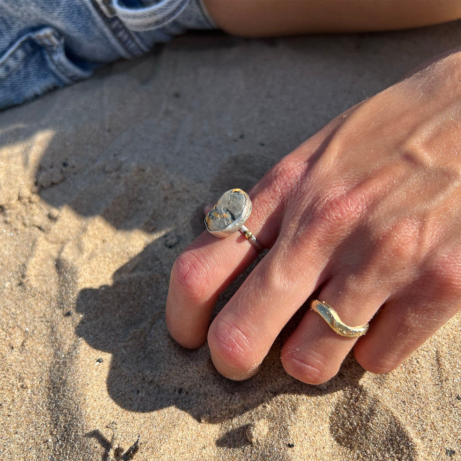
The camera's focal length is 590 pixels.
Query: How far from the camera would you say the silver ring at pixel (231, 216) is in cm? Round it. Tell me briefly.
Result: 19 cm.
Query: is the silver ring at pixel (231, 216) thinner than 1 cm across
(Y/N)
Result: N
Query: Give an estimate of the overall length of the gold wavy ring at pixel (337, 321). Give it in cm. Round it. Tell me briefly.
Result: About 2 cm, I think.
